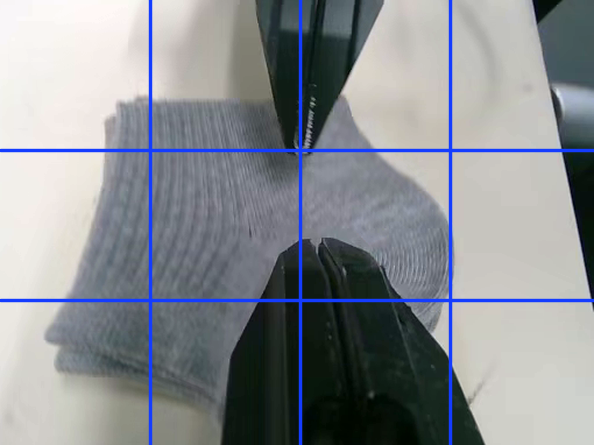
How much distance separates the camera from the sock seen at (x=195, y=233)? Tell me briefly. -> Close to 5.1 inches.
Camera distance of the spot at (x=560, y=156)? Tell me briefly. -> Approximately 6.7 inches.
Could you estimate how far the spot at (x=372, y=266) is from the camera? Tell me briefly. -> It's 3.1 inches away.
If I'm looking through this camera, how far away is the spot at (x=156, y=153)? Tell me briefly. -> That's 5.7 inches.
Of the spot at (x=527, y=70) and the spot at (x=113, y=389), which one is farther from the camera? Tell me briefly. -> The farther one is the spot at (x=527, y=70).
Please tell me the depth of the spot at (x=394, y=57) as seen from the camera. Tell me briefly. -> 7.2 inches from the camera.
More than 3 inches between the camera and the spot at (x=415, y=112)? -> yes
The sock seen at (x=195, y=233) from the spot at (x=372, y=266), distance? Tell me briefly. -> 2.6 inches
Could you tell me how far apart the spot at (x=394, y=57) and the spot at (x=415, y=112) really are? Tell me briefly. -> Best guess: 1.1 inches.
